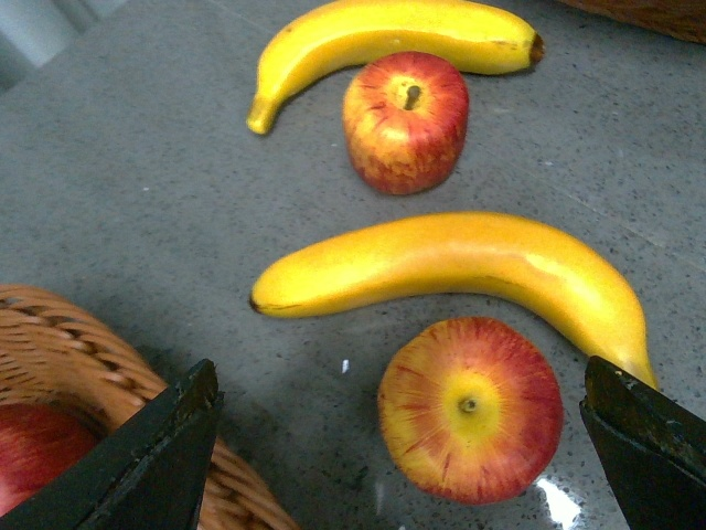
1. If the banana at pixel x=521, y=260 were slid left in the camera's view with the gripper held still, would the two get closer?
yes
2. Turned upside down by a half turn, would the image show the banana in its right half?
no
